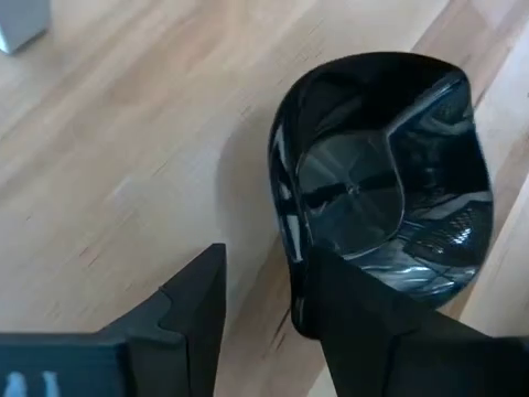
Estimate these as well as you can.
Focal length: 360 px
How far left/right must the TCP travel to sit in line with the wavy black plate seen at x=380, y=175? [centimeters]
3.9 centimeters to the right

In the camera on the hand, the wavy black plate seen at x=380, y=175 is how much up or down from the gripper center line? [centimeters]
2.1 centimeters up

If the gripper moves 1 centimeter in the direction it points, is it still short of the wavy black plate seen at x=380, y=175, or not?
Yes

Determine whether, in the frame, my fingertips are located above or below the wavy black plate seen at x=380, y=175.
Below

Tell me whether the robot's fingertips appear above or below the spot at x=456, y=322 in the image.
Above

